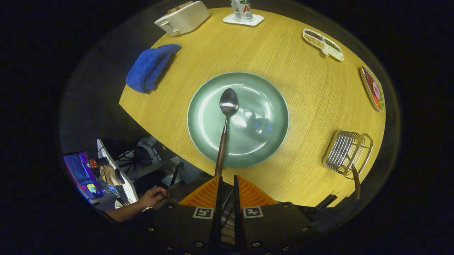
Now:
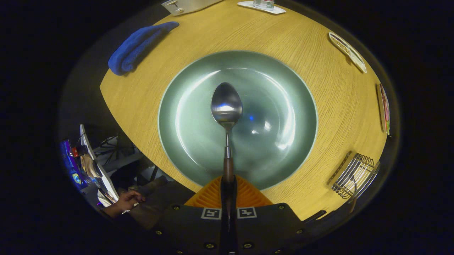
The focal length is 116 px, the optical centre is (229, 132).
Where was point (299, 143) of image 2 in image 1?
[280, 126]
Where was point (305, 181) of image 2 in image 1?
[297, 157]
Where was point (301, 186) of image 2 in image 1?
[295, 162]
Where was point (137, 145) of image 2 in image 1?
[166, 144]
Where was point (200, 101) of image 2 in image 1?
[212, 107]
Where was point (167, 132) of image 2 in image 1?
[193, 129]
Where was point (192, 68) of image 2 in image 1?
[204, 88]
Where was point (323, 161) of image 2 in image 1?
[308, 140]
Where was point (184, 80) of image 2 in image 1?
[200, 95]
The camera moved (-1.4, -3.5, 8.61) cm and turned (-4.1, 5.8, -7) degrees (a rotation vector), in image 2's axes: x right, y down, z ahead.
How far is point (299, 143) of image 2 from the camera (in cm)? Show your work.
In image 1: (280, 126)
Lens distortion: too large to triangulate
Depth by eye ≈ 13.4 cm
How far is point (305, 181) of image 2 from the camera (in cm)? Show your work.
In image 1: (297, 157)
Lens distortion: too large to triangulate
Depth by eye ≈ 15.7 cm
